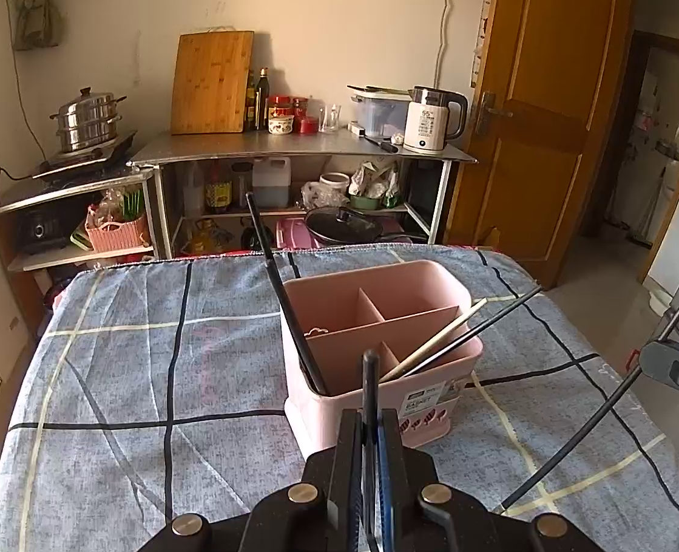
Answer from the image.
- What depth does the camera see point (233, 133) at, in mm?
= 1389
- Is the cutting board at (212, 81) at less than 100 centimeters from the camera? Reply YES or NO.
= NO.
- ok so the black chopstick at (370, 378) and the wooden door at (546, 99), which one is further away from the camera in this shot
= wooden door
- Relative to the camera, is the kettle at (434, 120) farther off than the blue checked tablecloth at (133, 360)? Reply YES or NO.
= YES.
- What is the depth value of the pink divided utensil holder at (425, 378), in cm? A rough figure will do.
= 26
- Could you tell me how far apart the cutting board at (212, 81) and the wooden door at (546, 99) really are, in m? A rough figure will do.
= 1.37
